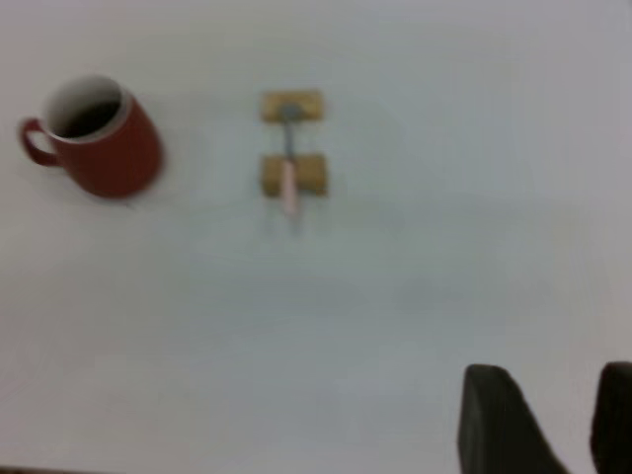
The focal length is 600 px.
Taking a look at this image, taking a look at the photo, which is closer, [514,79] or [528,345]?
[528,345]

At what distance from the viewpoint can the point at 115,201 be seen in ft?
1.881

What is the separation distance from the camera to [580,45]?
62.7 cm

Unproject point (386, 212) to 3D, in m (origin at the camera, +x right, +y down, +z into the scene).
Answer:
(0.069, -0.027, 0.549)

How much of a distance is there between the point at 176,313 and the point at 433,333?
217mm

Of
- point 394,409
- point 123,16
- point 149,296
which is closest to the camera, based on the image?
point 394,409

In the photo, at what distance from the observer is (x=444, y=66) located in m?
0.626

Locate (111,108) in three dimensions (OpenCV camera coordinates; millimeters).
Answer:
(-181, -122, 549)

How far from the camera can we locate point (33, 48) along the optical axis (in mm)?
674

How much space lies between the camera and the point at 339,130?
23.47 inches

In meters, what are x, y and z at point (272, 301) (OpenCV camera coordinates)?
(-0.033, 0.051, 0.516)

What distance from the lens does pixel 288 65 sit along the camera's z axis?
25.21 inches

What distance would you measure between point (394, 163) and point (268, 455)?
0.942 ft

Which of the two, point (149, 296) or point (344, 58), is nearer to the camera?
point (149, 296)

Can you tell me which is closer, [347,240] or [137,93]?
[347,240]

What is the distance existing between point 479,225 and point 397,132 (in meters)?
0.125

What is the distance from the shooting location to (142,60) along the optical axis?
655 millimetres

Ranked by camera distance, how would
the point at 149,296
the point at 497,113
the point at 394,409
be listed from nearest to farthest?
the point at 394,409 < the point at 149,296 < the point at 497,113

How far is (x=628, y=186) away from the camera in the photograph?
1.792ft

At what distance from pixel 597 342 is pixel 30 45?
648mm

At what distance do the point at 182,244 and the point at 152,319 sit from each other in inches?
2.92

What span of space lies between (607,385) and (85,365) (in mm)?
456

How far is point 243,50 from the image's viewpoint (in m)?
0.653
